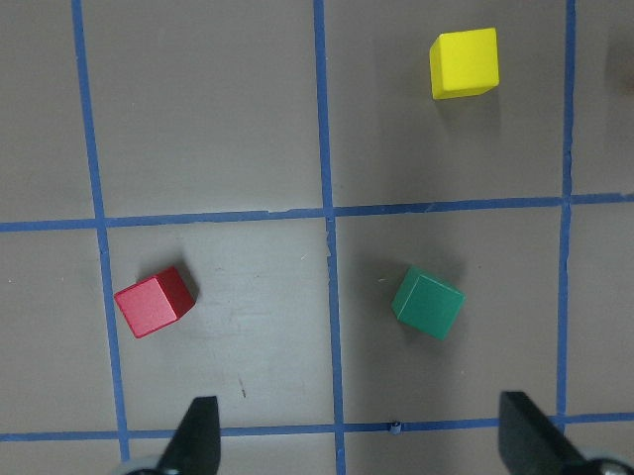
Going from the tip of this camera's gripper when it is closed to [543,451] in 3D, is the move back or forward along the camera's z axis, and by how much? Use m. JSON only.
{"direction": "back", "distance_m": 0.045}

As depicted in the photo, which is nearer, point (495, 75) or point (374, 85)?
point (495, 75)

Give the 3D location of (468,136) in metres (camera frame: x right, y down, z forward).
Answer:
(0.149, -0.104, 0.462)

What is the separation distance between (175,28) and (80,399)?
410 mm

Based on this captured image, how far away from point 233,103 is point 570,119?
1.106ft

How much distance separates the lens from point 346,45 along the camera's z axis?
453mm

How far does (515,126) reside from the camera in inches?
18.09

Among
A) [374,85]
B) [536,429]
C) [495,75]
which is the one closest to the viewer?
[536,429]

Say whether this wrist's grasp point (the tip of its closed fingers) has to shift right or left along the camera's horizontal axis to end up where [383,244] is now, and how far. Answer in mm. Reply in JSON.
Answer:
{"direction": "right", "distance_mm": 54}

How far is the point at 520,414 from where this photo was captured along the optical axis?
0.424ft

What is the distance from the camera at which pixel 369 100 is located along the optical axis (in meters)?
0.46

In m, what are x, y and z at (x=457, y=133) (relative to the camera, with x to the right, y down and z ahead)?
(0.138, -0.107, 0.462)

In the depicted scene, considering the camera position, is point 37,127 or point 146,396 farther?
point 146,396

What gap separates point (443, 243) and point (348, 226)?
100mm

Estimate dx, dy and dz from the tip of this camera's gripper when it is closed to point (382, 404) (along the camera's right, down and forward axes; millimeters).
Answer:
(57, 123, 341)

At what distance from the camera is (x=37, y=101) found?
1.532ft

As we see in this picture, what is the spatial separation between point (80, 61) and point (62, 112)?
5.4 cm

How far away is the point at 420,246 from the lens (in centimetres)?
47.7

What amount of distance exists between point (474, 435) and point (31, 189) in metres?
0.54

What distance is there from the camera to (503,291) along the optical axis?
481 mm

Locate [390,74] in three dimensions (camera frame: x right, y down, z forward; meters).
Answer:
(0.071, -0.163, 0.456)

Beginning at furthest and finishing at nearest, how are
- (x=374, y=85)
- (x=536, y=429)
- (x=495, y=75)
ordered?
(x=374, y=85) > (x=495, y=75) > (x=536, y=429)

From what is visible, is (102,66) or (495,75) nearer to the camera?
(495,75)

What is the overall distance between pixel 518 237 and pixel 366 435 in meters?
0.27

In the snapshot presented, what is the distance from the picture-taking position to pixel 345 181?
0.47 m

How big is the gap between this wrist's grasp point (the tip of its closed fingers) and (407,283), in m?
0.31

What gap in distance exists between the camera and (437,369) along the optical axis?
19.47 inches
